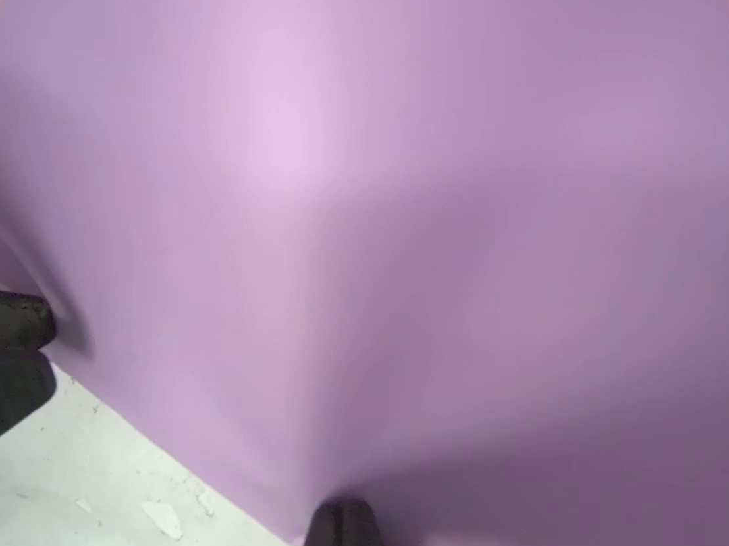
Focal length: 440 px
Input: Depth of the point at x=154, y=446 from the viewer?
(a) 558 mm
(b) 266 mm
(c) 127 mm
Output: c
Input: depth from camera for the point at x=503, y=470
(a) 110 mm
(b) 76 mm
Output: b
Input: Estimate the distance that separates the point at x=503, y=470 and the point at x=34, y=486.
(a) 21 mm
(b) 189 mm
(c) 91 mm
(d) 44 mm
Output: b
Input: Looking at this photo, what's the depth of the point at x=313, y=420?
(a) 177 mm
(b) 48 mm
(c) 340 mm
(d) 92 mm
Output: d
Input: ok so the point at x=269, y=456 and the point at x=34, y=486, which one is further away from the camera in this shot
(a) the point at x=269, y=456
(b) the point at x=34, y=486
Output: b
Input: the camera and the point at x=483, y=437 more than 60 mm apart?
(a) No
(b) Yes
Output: b
